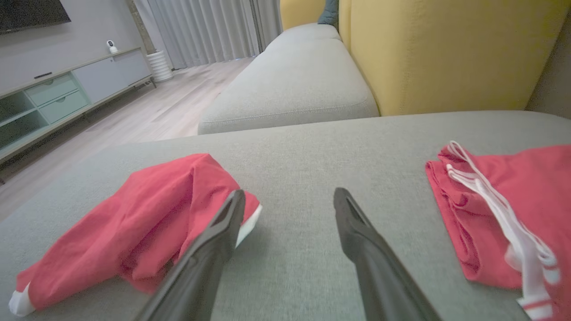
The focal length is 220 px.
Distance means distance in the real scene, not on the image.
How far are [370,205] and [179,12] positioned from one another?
4.343 metres

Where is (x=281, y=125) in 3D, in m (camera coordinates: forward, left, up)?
(0.635, 0.013, 0.155)

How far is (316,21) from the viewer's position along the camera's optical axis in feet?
7.620

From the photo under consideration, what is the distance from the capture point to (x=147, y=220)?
19.6 centimetres

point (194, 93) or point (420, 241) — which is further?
point (194, 93)

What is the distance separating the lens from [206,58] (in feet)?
11.937

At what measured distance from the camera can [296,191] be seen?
0.925 feet

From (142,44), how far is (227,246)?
155.00 inches

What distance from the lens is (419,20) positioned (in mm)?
417

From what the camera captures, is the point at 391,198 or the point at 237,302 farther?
the point at 391,198

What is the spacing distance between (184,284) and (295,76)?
825 mm

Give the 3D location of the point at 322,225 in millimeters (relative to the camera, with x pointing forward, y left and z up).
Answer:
(237, -40, -51)

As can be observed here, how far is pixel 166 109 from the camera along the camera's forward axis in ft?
6.598

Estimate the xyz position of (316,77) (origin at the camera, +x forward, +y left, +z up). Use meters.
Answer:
(0.749, -0.106, 0.348)

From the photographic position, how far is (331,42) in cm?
129.5

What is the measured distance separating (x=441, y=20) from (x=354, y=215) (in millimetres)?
519

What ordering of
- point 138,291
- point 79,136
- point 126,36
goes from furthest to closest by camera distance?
point 126,36 > point 79,136 > point 138,291

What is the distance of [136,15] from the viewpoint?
2.747m

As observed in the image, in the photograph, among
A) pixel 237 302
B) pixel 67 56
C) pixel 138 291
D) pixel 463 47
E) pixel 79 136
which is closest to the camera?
pixel 237 302

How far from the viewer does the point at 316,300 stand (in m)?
0.186

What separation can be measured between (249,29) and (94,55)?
204.7 cm

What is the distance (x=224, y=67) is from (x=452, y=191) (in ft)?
11.696

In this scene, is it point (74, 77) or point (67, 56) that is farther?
point (67, 56)
